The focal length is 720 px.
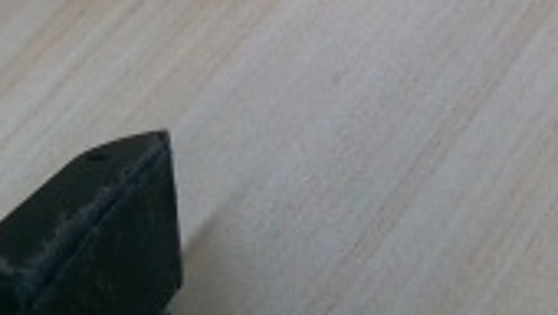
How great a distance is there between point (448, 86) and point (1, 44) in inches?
3.00

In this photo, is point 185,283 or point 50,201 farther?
point 185,283

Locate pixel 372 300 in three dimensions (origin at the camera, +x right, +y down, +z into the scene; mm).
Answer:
(14, 20, 101)

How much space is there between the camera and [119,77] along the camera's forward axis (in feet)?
0.406

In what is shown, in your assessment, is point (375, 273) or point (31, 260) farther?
point (375, 273)

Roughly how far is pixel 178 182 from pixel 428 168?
0.126 ft

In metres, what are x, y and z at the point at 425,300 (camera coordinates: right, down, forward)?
(0.021, 0.020, 0.100)

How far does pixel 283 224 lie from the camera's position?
0.108m

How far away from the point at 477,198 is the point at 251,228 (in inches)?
1.35

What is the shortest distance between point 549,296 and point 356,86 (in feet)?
0.148

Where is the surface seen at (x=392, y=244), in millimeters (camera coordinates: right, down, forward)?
(17, 13, 104)

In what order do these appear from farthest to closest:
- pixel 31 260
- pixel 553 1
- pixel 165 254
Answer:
pixel 553 1, pixel 165 254, pixel 31 260

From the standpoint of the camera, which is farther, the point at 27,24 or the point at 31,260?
the point at 27,24

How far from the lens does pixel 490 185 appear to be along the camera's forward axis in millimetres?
106

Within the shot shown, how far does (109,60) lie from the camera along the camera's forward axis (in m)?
0.126

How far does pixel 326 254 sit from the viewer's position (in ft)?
0.345

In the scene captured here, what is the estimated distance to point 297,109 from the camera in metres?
0.116

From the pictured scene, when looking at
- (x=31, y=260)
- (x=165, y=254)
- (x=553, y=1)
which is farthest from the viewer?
(x=553, y=1)

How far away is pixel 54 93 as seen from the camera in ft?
0.408

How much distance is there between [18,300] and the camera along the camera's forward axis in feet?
0.205

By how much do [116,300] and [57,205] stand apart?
0.011 meters

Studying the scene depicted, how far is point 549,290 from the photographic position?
9.8 centimetres

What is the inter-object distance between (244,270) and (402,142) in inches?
1.22
